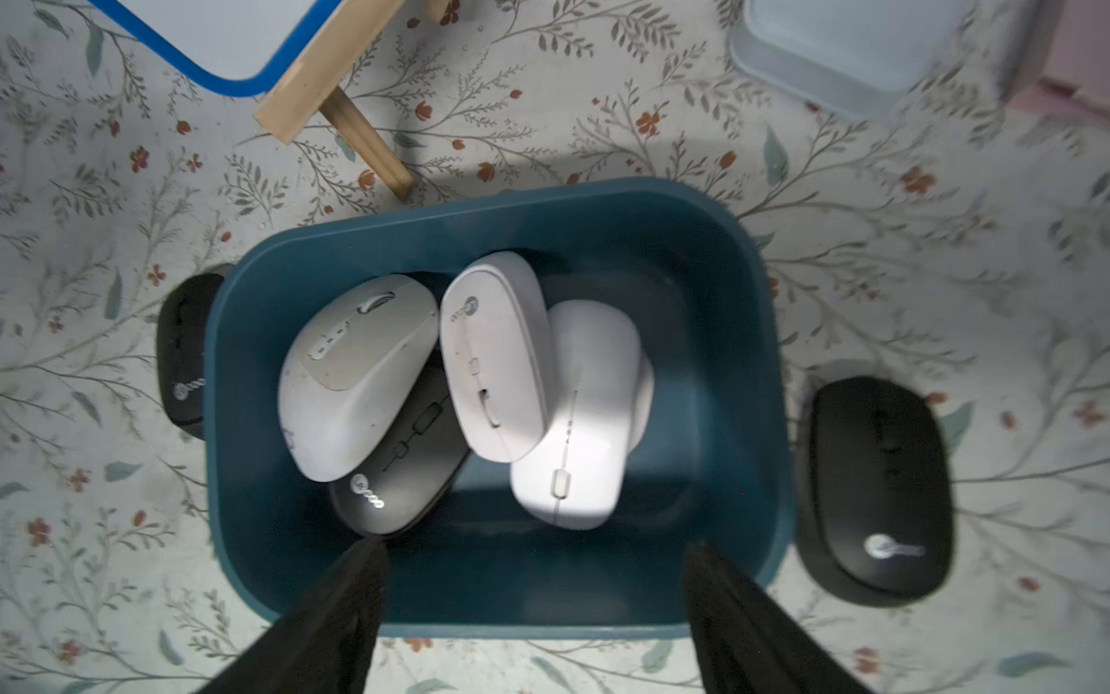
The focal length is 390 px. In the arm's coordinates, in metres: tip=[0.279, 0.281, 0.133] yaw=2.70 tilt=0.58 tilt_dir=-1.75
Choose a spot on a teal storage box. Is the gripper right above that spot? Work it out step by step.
Teal storage box: at (633, 244)
Going straight down, the gripper lands at: (572, 472)
Error right in the image ~ 0.031 m
Error up in the image ~ 0.106 m
Image right, in the arm's axes = (cos(yaw), sin(yaw)) = (cos(2.70), sin(2.70)) = (-0.904, 0.427)
Image up, in the arm's axes = (-sin(yaw), cos(yaw)) = (-0.427, -0.904)
Move = error right * image right + error up * image up = 0.031 * (-0.904, 0.427) + 0.106 * (-0.427, -0.904) = (-0.073, -0.083) m
New position = tip + move = (0.279, 0.281) + (-0.073, -0.083) = (0.206, 0.198) m
Distance to move = sqrt((-0.073)**2 + (-0.083)**2) = 0.111 m
Lined up (within 0.02 m)? 0.111 >= 0.02, so no
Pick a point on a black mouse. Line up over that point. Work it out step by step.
Black mouse: at (873, 458)
Going straight down, the gripper lands at: (572, 472)
Error right in the image ~ 0.134 m
Error up in the image ~ 0.010 m
Image right, in the arm's axes = (cos(yaw), sin(yaw)) = (cos(2.70), sin(2.70)) = (-0.904, 0.427)
Image up, in the arm's axes = (-sin(yaw), cos(yaw)) = (-0.427, -0.904)
Move = error right * image right + error up * image up = 0.134 * (-0.904, 0.427) + 0.010 * (-0.427, -0.904) = (-0.125, 0.048) m
New position = tip + move = (0.279, 0.281) + (-0.125, 0.048) = (0.154, 0.329) m
Distance to move = sqrt((-0.125)**2 + 0.048**2) = 0.134 m
Lined up before moving (within 0.02 m)? 0.134 >= 0.02, so no
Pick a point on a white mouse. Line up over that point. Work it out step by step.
White mouse: at (356, 357)
Going straight down, the gripper lands at: (572, 472)
Error right in the image ~ -0.101 m
Error up in the image ~ 0.050 m
Image right, in the arm's axes = (cos(yaw), sin(yaw)) = (cos(2.70), sin(2.70)) = (-0.904, 0.427)
Image up, in the arm's axes = (-sin(yaw), cos(yaw)) = (-0.427, -0.904)
Move = error right * image right + error up * image up = -0.101 * (-0.904, 0.427) + 0.050 * (-0.427, -0.904) = (0.070, -0.088) m
New position = tip + move = (0.279, 0.281) + (0.070, -0.088) = (0.349, 0.193) m
Distance to move = sqrt(0.070**2 + (-0.088)**2) = 0.112 m
Lined up before moving (within 0.02 m)? 0.112 >= 0.02, so no
